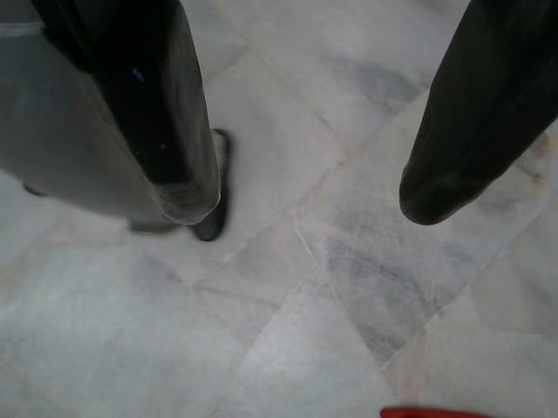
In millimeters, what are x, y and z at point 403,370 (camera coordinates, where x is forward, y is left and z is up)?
(578, -206, -267)

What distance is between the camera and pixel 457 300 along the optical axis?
0.594m

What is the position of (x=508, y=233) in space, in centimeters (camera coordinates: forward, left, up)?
(60.9, -40.5, -3.7)

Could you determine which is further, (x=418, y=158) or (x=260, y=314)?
(x=260, y=314)

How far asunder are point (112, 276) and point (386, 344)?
477mm

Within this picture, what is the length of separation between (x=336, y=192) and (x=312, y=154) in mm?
78

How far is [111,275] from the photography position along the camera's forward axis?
0.575m

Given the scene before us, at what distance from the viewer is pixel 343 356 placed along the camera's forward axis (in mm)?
576

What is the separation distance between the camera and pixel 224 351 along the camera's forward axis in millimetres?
570

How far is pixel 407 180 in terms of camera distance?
0.096 m

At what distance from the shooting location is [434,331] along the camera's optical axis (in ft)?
1.925

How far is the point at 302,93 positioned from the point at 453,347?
513mm

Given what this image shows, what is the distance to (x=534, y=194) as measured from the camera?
61.8 centimetres

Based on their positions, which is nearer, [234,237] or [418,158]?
[418,158]

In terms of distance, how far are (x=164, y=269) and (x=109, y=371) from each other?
0.188 m

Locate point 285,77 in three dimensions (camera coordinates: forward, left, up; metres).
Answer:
(0.614, -0.007, 0.242)

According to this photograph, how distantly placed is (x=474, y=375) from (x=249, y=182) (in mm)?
509

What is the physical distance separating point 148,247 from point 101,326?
0.151m

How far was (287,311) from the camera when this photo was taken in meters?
0.578

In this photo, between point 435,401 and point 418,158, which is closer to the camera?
point 418,158

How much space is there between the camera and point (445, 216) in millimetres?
92
